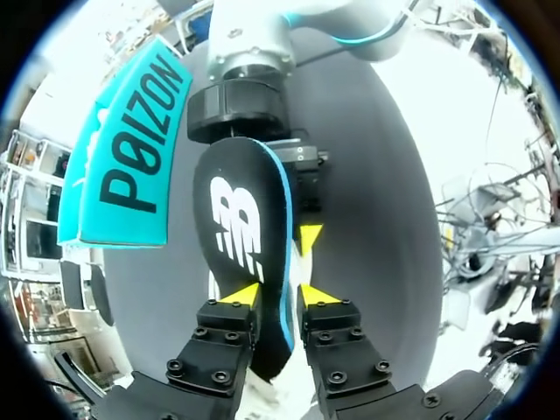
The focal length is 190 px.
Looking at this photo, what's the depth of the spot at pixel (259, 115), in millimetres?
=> Estimated at 99 millimetres.
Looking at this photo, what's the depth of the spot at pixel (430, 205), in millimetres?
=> Estimated at 185 millimetres.
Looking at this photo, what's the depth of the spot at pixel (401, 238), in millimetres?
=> Estimated at 189 millimetres.
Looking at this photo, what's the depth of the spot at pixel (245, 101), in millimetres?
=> Estimated at 93 millimetres.
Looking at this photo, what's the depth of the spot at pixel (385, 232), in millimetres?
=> Estimated at 195 millimetres.
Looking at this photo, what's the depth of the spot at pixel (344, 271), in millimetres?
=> Estimated at 199 millimetres.
